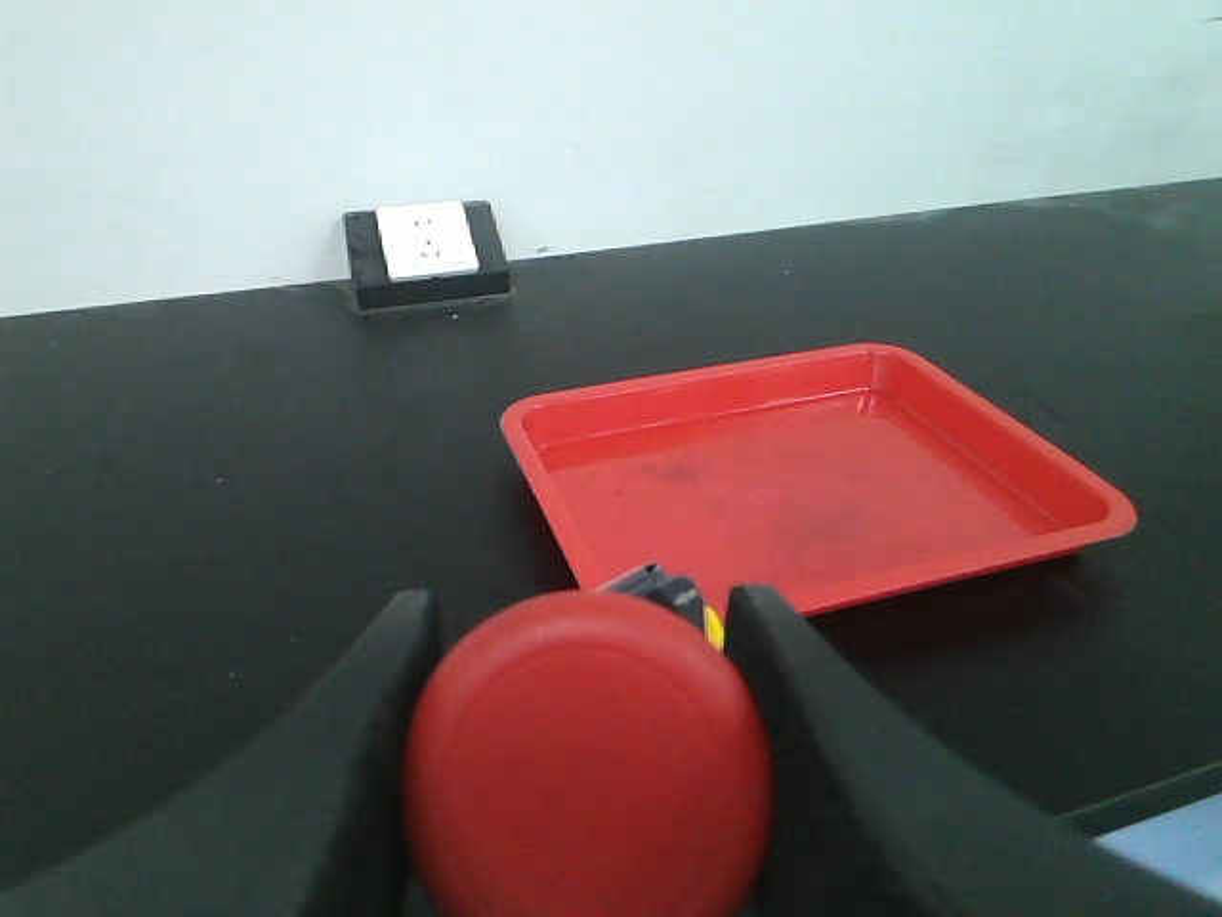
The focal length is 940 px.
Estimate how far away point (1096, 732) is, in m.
0.453
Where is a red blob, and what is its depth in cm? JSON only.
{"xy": [587, 774], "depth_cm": 9.1}
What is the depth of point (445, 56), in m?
0.896
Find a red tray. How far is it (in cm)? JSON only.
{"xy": [842, 476], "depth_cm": 63.5}
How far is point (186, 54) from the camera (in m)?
0.830
